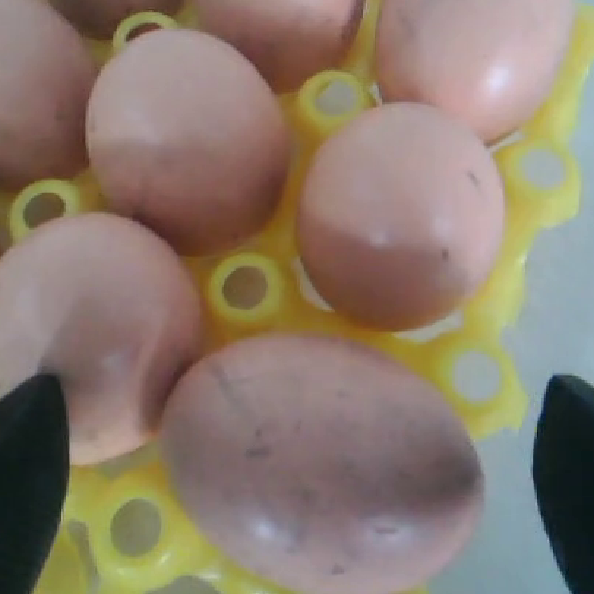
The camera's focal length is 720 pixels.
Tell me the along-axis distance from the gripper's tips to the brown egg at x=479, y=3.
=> 2.1 inches from the fingertips.
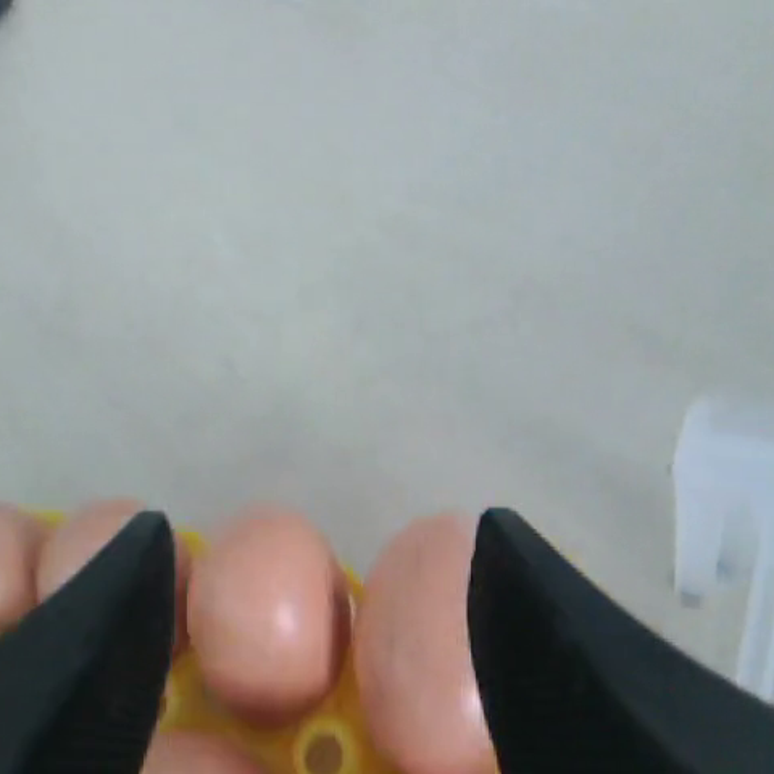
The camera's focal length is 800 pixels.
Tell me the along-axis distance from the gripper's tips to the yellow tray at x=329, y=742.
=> 2.0 inches from the fingertips.
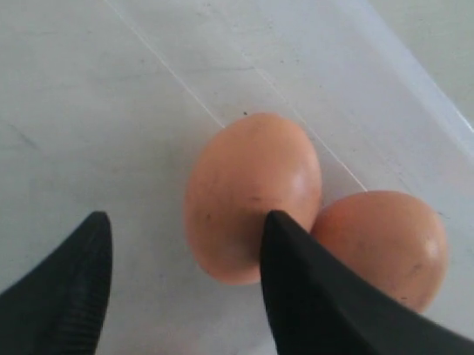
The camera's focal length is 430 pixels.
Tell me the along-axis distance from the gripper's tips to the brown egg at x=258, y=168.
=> 0.5 inches from the fingertips.
